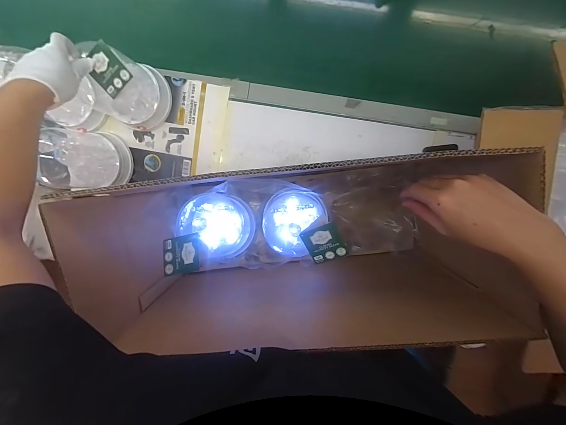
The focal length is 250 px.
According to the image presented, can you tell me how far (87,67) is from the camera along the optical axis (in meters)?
0.426

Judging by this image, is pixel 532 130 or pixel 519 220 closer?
pixel 519 220

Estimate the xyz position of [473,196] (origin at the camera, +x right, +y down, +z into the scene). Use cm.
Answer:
(19.9, -1.6, 25.7)

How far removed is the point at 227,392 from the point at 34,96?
658mm

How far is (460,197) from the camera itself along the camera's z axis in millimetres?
260

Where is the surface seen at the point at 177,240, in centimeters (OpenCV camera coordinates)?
(-18.4, 4.9, 42.9)

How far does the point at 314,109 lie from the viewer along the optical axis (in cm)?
61.1

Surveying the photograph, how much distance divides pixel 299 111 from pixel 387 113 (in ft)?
0.717

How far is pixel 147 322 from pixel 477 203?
51.0cm

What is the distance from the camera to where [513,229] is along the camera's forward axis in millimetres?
243

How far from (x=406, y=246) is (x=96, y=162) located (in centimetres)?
77.3

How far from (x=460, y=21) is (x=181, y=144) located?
0.753 meters

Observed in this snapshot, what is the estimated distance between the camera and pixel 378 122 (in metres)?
0.588

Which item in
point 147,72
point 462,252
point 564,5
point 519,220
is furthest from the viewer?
point 564,5

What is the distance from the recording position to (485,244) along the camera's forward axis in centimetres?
25.8

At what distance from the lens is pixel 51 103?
355 mm

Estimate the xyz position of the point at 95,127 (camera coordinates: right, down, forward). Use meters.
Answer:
(-0.476, -0.215, 0.628)

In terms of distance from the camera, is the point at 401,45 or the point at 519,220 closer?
the point at 519,220

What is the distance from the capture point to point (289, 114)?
0.609m

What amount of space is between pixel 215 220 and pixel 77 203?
0.263 m

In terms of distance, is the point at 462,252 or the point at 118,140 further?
the point at 118,140

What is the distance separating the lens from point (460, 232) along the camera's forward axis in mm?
273

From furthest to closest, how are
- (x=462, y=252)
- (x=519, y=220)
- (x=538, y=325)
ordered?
(x=462, y=252) → (x=538, y=325) → (x=519, y=220)
